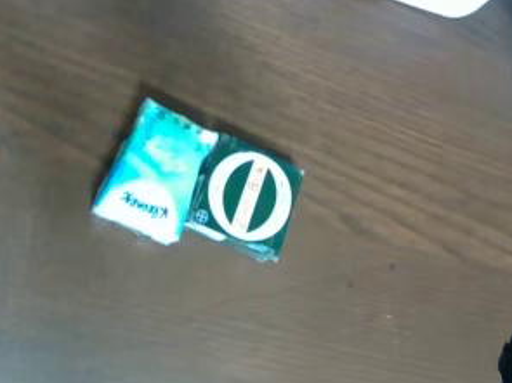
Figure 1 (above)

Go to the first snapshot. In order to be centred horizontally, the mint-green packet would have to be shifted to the right.
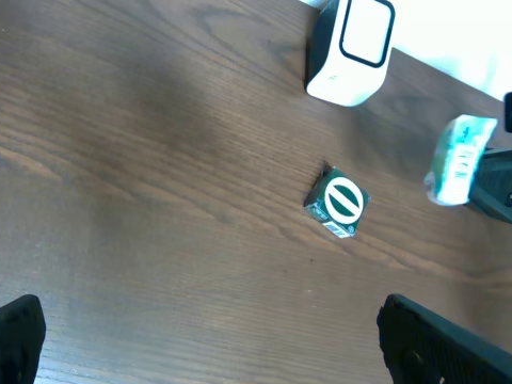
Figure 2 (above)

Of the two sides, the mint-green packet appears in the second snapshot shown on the right.
